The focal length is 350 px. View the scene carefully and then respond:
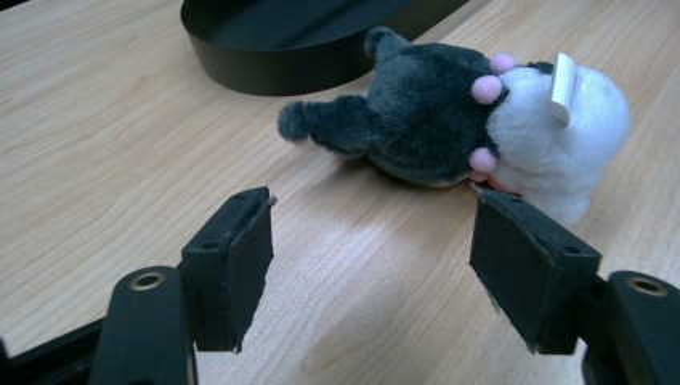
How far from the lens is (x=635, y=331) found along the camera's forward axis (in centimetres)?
5.3

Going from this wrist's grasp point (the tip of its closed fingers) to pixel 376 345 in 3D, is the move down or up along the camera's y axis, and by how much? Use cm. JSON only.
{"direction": "down", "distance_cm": 4.7}

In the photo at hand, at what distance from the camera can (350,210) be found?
0.160 metres

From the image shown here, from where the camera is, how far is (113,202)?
177 millimetres

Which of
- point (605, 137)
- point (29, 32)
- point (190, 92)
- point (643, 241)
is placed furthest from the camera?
point (29, 32)

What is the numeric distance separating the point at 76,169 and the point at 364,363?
0.619 ft

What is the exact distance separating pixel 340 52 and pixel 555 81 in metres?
0.126

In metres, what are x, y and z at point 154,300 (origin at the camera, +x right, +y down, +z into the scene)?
(-0.034, 0.020, 0.063)

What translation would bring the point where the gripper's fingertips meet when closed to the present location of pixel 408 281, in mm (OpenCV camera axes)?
(17, 27, 23)

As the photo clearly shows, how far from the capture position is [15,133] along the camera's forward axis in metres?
0.220

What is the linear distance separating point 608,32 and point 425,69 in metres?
0.176

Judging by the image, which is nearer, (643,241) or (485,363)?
(485,363)

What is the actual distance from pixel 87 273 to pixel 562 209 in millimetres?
198

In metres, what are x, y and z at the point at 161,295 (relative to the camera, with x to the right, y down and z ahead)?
(-0.033, 0.019, 0.064)

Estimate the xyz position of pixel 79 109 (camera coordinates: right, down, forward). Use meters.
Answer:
(-0.174, -0.055, 0.230)

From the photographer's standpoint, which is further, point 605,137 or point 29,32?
point 29,32

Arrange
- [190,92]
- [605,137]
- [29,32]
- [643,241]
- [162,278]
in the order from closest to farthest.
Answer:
1. [162,278]
2. [605,137]
3. [643,241]
4. [190,92]
5. [29,32]

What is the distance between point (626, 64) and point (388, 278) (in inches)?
7.73

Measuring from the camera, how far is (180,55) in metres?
0.260

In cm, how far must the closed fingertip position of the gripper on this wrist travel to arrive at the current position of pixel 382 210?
4.6

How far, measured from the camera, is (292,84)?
0.209 meters

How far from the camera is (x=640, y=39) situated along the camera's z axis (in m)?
0.217

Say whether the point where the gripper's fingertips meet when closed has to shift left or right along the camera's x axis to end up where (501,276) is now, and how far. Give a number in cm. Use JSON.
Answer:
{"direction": "right", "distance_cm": 3.0}

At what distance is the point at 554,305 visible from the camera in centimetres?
6.8

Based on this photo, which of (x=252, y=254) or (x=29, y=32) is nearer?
(x=252, y=254)

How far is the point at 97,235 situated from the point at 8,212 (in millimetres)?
58

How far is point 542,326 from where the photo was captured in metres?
0.070
